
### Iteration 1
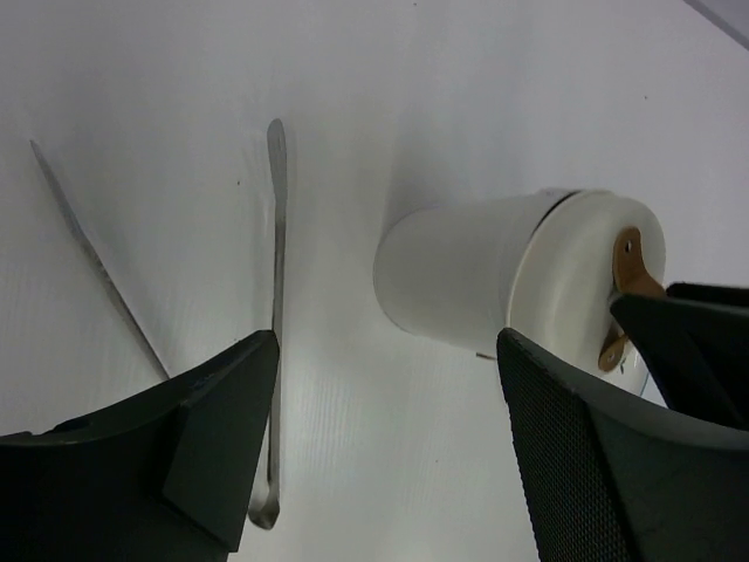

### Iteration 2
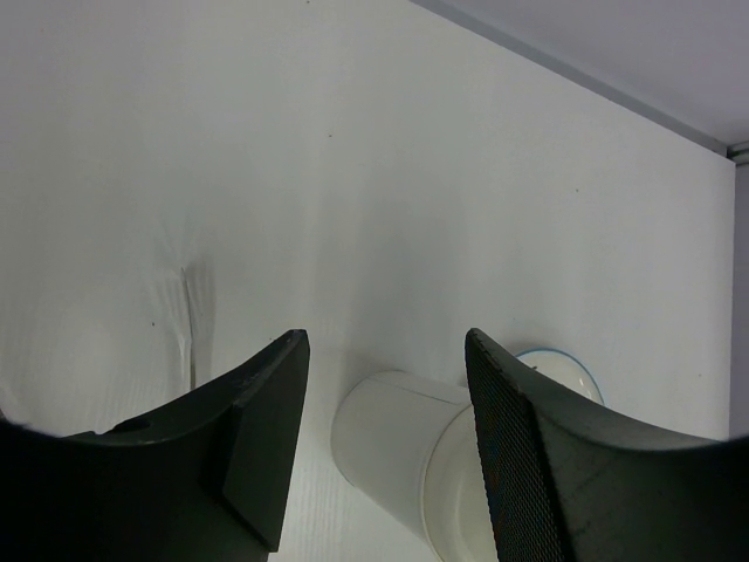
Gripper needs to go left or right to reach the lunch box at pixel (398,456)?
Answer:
right
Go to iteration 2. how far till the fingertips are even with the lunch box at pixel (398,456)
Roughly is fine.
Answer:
19 mm
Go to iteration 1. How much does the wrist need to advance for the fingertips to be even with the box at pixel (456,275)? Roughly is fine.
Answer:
94 mm
